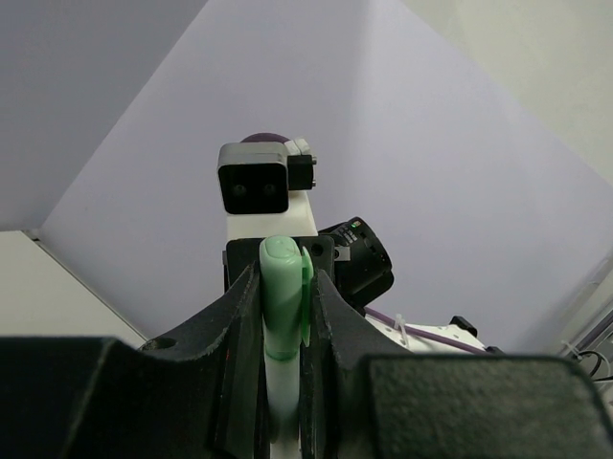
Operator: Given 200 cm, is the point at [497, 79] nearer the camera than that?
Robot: yes
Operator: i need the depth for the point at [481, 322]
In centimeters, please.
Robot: 79.5 cm
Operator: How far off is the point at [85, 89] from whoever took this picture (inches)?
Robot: 26.7 in
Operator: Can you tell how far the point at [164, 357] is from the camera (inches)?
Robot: 2.4 in
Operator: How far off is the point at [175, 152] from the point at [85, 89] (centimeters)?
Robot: 19.9 cm
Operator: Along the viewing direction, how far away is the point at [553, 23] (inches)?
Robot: 32.1 in
